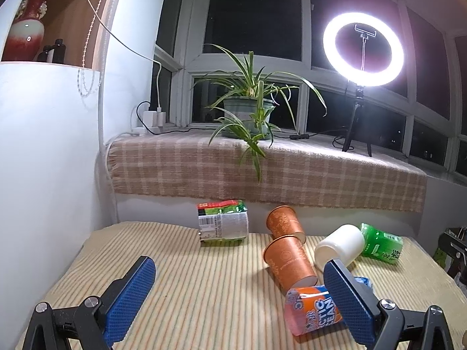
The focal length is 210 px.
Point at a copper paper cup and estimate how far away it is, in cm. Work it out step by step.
Location: (285, 256)
Opposite edges: (272, 272), (307, 256)
Span in pixels = √((307 − 272)² + (272 − 256)²) = 38 px
True span ≈ 6.0 cm
Distance = focal length × true span ÷ span in pixels = 210 × 6.0 ÷ 38 = 33.2 cm
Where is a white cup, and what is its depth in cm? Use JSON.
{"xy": [344, 244], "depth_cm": 32.3}
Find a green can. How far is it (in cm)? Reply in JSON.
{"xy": [385, 247], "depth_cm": 35.3}
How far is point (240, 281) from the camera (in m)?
0.324
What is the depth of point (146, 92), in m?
0.626
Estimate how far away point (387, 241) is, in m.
0.352
